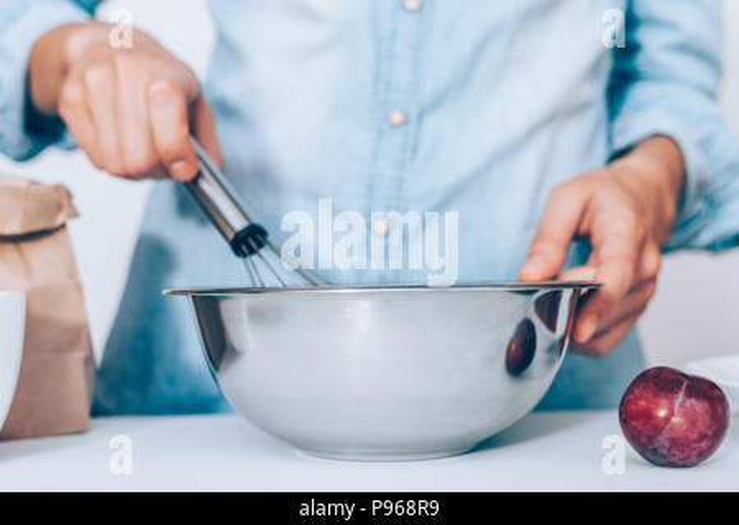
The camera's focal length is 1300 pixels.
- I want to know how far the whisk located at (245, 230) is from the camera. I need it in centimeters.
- Around 78.2cm.
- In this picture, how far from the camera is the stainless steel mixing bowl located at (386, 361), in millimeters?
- It's roughly 647mm from the lens.
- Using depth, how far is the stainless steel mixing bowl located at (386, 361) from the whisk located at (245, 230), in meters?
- Around 0.173m.
